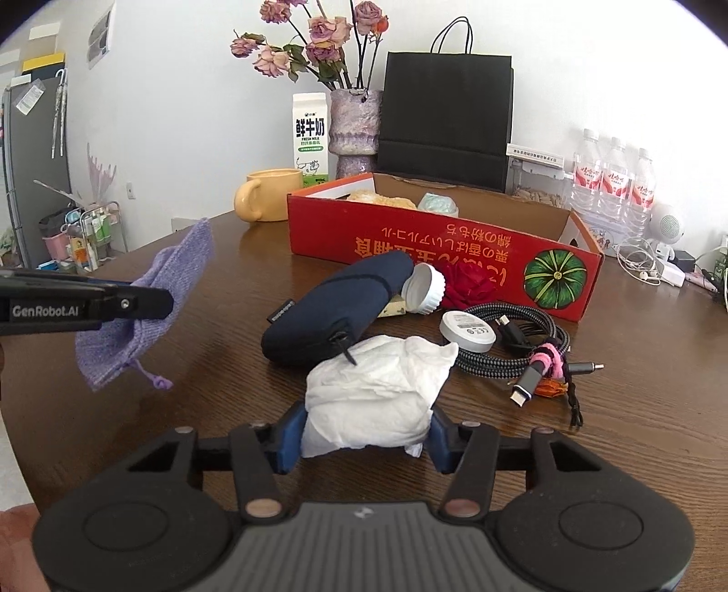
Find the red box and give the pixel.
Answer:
[410,246]

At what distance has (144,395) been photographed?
0.187 meters

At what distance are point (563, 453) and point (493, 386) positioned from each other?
0.136m

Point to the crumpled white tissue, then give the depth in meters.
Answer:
[378,387], 0.133 meters

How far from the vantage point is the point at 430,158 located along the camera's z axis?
1.912 feet

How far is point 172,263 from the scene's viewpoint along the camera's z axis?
7.51 inches

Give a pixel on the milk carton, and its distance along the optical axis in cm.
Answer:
(310, 137), 61.0 cm

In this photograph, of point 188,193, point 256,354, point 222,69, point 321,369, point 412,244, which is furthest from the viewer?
point 188,193

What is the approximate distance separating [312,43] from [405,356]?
2.095ft

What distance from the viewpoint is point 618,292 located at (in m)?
0.352

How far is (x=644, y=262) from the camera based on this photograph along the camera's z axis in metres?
0.445

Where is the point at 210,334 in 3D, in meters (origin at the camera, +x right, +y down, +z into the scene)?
(-0.121, 0.005, 0.247)

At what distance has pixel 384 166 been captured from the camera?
25.02 inches

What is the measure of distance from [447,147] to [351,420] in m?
0.598

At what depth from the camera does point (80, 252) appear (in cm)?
132.7

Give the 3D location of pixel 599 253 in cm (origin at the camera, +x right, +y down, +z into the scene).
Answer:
(20.8, -6.7, 24.4)

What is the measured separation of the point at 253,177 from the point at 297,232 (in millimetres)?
199

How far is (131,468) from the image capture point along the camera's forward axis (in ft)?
0.200

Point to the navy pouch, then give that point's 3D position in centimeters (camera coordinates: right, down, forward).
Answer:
[337, 314], at (-1.6, -0.8, 19.0)

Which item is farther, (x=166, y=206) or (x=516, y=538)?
(x=166, y=206)

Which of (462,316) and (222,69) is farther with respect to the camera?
(222,69)
